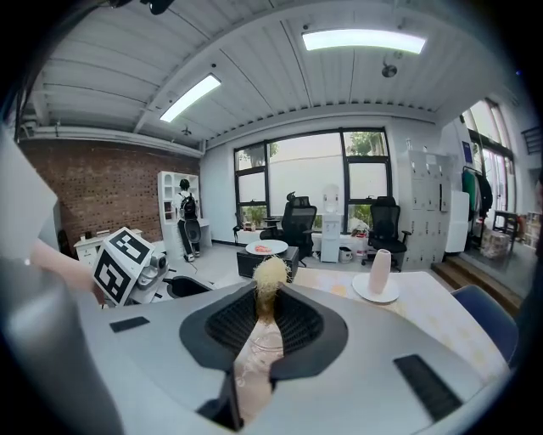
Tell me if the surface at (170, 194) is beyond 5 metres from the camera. No.
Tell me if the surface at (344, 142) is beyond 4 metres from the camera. No.
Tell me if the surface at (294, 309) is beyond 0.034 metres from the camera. Yes.
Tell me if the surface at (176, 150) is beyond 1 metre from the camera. Yes.
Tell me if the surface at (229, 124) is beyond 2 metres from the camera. Yes.
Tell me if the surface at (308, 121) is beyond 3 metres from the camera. No.
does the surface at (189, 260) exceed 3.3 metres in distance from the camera No.
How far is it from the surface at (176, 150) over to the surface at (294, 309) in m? 3.74
